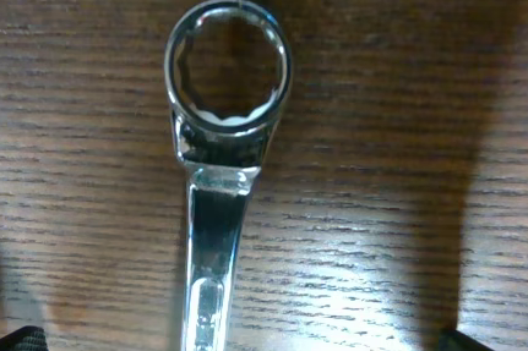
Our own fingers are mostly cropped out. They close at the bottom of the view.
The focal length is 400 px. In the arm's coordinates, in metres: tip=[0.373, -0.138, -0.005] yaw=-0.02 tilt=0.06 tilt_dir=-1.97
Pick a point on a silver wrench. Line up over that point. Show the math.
Silver wrench: pixel (219, 143)
Where the gripper would land: (238, 335)
Error right in the picture: about -0.003 m
Error up in the picture: about 0.052 m
Picture right, in the arm's axes = (cos(yaw), sin(yaw)) = (cos(-0.02), sin(-0.02)) = (1.000, -0.020)
Picture up, in the arm's axes = (-sin(yaw), cos(yaw)) = (0.020, 1.000)
Move = error right * picture right + error up * picture up = -0.003 * (1.000, -0.020) + 0.052 * (0.020, 1.000) = (-0.002, 0.052) m
Goal = tip + move = (0.373, -0.138) + (-0.002, 0.052) = (0.371, -0.086) m
Distance to move = sqrt((-0.002)^2 + 0.052^2) = 0.052 m
Lined up before moving (within 0.02 m)? 0.052 >= 0.02, so no
